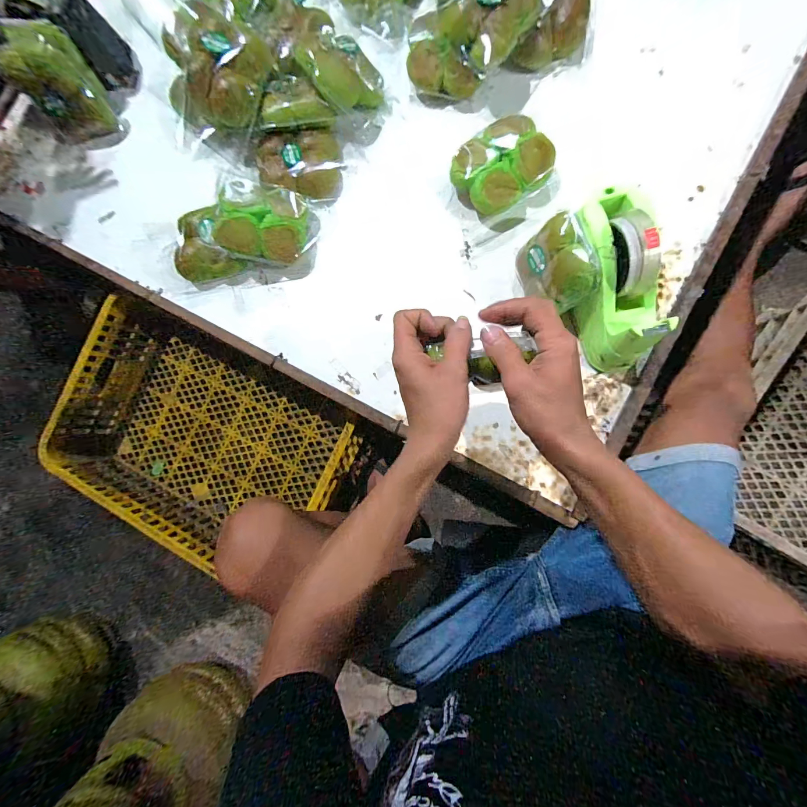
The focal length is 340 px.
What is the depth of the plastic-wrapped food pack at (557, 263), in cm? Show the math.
Endpoints: (525, 295), (584, 236)
Real size ≈ 10.7 cm
Size in pixels = √((584 − 525)² + (295 − 236)²) = 83 px
Distance = focal length × real size ÷ size in pixels = 340 × 10.7 ÷ 83 = 43.8 cm
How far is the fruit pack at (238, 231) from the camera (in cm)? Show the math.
Endpoints: (174, 252), (320, 222)
Real size ≈ 22.1 cm
Size in pixels = √((320 − 174)² + (252 − 222)²) = 149 px
Distance = focal length × real size ÷ size in pixels = 340 × 22.1 ÷ 149 = 50.4 cm
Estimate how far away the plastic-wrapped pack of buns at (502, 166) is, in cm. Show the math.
Endpoints: (457, 197), (545, 135)
Real size ≈ 15.2 cm
Size in pixels = √((545 − 457)² + (197 − 135)²) = 108 px
Distance = focal length × real size ÷ size in pixels = 340 × 15.2 ÷ 108 = 47.9 cm
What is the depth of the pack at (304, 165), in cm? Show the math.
Endpoints: (255, 160), (342, 160)
Real size ≈ 13.3 cm
Size in pixels = 342 − 255 = 87 px
Distance = focal length × real size ÷ size in pixels = 340 × 13.3 ÷ 87 = 52.0 cm
